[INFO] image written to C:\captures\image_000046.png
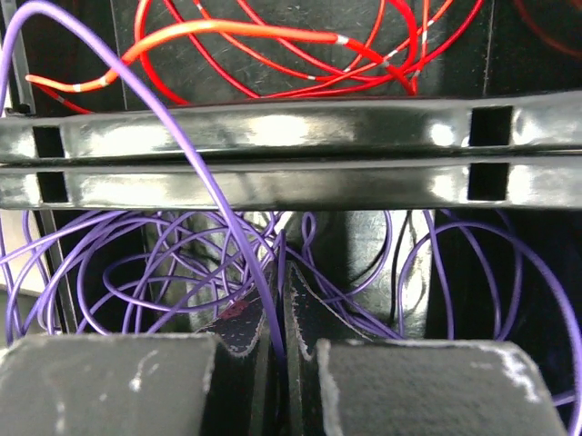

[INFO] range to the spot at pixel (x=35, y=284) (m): 0.164
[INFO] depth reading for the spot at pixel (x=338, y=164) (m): 0.067
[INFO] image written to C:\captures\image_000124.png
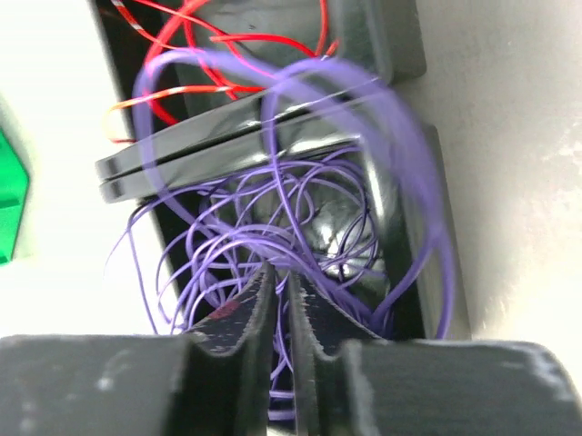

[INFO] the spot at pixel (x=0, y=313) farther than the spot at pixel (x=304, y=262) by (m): 0.496
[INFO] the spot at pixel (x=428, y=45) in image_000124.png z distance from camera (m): 0.140
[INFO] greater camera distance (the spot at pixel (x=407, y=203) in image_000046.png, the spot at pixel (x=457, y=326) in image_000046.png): spot at pixel (x=457, y=326) in image_000046.png
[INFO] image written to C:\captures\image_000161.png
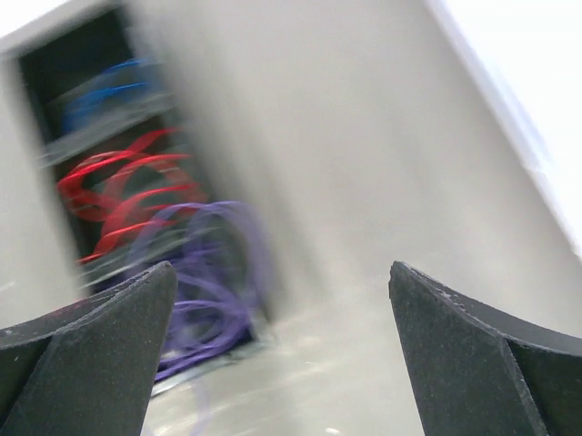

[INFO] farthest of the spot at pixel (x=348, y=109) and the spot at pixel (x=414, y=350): spot at pixel (x=348, y=109)
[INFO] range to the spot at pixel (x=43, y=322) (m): 0.083
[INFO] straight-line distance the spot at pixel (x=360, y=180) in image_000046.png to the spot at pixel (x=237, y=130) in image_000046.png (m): 0.025
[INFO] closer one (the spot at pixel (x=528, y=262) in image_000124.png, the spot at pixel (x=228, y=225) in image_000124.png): spot at pixel (x=528, y=262) in image_000124.png
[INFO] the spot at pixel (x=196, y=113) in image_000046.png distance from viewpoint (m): 0.069
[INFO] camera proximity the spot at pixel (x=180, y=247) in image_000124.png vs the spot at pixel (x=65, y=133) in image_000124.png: spot at pixel (x=180, y=247) in image_000124.png
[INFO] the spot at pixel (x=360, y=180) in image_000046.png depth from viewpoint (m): 0.067
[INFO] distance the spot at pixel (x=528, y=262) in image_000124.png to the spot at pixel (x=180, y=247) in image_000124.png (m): 0.174
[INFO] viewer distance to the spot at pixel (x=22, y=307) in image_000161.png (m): 0.407
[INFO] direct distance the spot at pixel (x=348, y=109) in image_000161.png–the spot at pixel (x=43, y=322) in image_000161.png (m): 0.356
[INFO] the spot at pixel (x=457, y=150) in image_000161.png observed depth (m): 0.367
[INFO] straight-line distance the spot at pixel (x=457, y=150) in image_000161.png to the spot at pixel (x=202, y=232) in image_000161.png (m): 0.270
